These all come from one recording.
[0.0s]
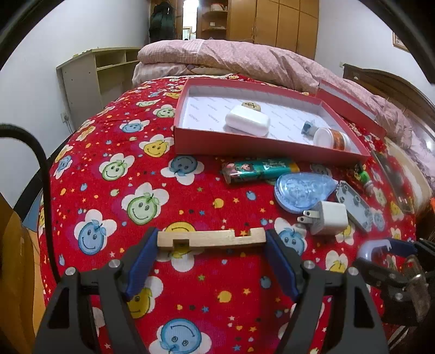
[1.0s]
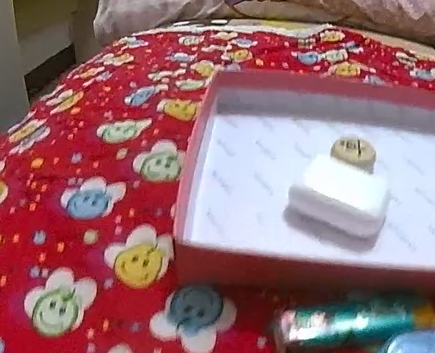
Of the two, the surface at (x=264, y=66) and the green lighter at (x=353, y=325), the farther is the surface at (x=264, y=66).
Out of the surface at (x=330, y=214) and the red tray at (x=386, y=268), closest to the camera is the red tray at (x=386, y=268).
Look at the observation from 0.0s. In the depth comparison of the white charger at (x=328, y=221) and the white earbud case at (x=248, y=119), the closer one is the white charger.
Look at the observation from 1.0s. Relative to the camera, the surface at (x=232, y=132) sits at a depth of 12 inches.
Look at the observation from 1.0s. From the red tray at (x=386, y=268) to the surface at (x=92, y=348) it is 6 inches.
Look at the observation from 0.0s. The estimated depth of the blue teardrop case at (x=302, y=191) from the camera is 5 inches.
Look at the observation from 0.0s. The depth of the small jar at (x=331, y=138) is 6 inches.
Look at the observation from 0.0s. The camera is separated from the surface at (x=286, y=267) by 3 inches.
